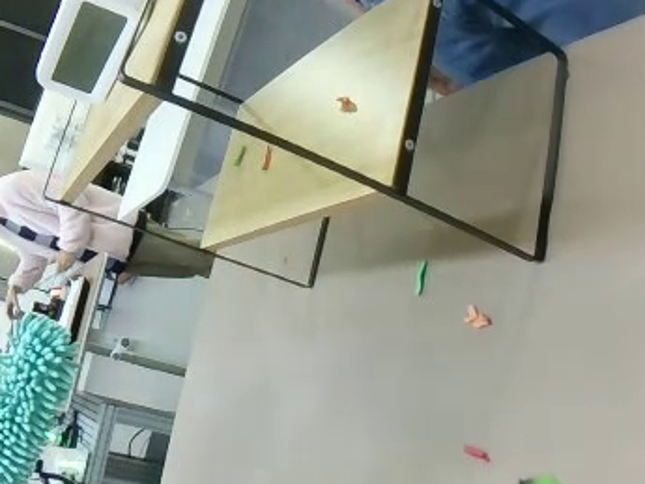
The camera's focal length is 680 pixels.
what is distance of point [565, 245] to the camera 52.2 centimeters
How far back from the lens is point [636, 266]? 45.2 centimeters
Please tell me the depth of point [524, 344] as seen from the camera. 52.6 centimeters
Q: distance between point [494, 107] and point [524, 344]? 26.0 centimeters
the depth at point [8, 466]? 73.7 centimeters
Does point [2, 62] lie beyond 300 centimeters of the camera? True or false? True
